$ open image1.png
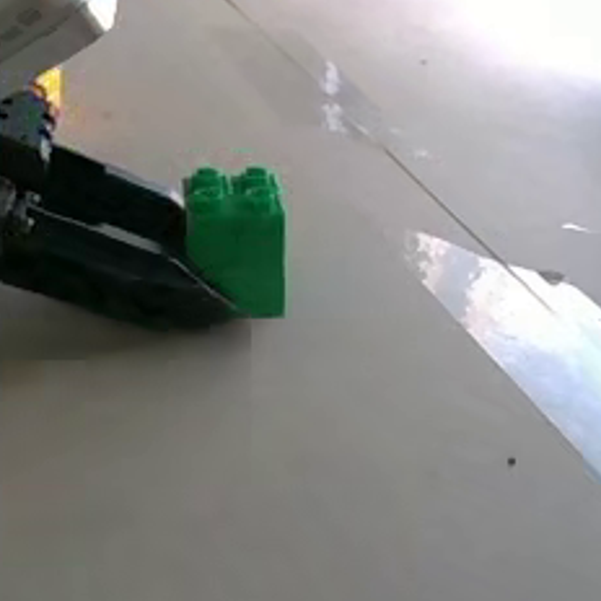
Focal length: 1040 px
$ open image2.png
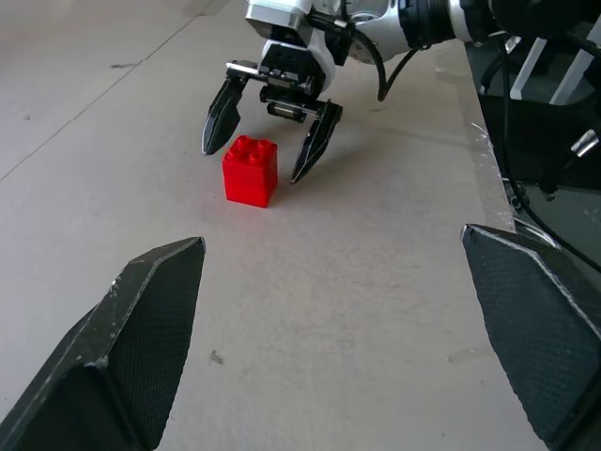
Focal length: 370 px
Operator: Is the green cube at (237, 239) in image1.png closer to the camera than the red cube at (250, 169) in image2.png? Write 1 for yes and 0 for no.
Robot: 0
